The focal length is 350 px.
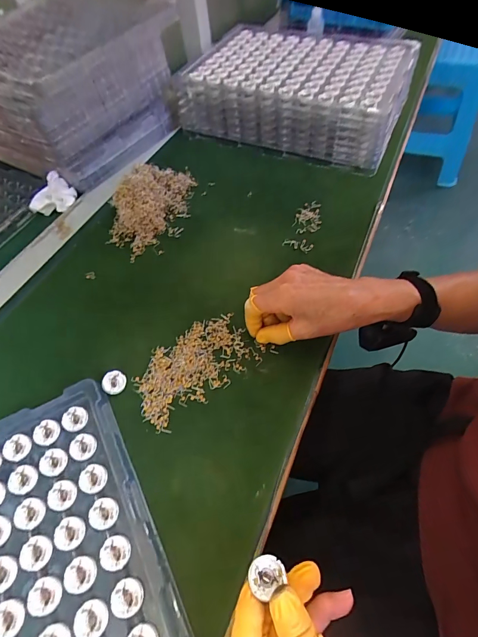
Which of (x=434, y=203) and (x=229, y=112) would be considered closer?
(x=229, y=112)

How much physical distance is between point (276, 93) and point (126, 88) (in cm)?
23.1

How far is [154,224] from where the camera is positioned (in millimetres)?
486

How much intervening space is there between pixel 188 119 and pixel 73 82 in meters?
0.193

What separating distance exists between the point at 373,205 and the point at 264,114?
22.6 cm

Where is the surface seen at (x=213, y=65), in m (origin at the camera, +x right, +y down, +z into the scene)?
(-0.043, -0.433, 0.593)

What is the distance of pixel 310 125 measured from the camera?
1.761ft

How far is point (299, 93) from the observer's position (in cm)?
52.0

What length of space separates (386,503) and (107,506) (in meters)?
0.317

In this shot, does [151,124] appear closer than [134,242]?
No

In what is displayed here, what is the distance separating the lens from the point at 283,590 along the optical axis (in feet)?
0.662

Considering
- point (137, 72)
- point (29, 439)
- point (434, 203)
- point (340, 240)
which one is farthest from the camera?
point (434, 203)

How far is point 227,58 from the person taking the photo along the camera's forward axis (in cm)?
60.9

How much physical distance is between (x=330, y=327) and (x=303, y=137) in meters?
0.366

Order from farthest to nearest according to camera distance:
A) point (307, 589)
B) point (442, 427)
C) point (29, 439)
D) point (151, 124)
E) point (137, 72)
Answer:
point (151, 124) → point (137, 72) → point (442, 427) → point (29, 439) → point (307, 589)

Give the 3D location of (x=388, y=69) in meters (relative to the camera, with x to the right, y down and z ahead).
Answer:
(0.237, -0.395, 0.550)

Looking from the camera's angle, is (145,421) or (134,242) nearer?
(145,421)

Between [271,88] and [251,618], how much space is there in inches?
24.86

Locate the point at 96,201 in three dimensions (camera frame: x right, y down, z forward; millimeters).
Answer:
(-224, -185, 547)

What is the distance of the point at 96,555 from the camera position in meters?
0.278

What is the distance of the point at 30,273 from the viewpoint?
0.468m

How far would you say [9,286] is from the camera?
0.455 meters

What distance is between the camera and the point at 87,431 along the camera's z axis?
33.5cm
